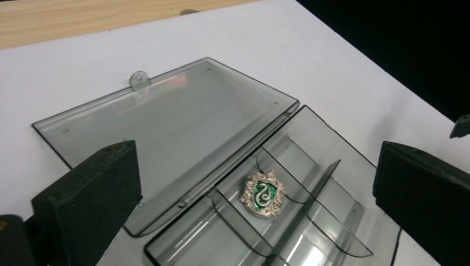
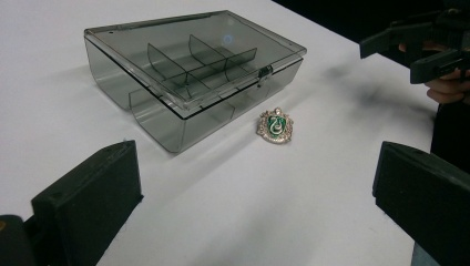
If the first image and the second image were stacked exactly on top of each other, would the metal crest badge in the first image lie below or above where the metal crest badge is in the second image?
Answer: Below
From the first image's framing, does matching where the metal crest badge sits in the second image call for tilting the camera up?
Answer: No
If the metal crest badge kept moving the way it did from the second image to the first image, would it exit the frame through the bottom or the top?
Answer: The bottom
